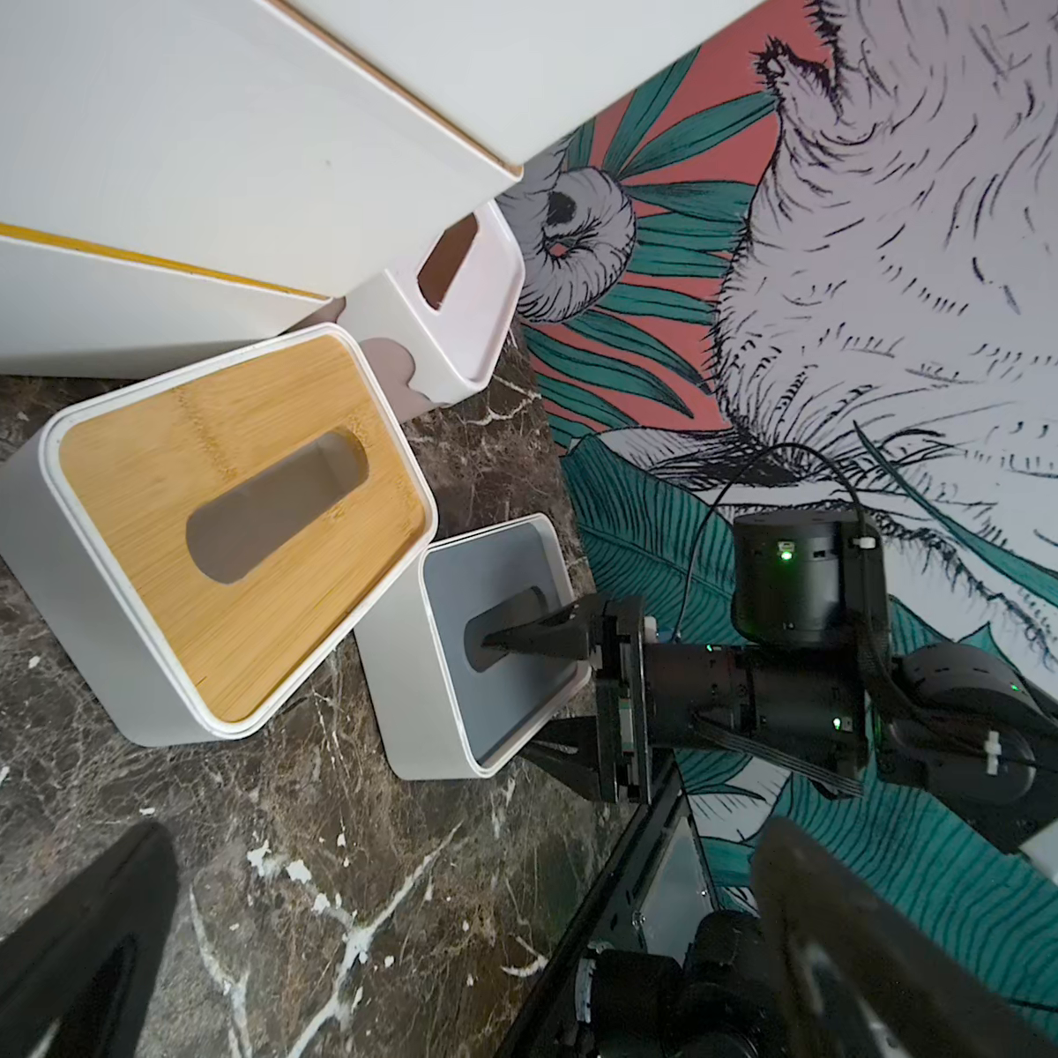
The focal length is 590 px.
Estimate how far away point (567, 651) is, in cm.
33.5
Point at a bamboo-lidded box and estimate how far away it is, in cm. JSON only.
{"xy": [211, 512], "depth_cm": 22.9}
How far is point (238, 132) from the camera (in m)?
0.150
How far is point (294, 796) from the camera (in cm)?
29.0
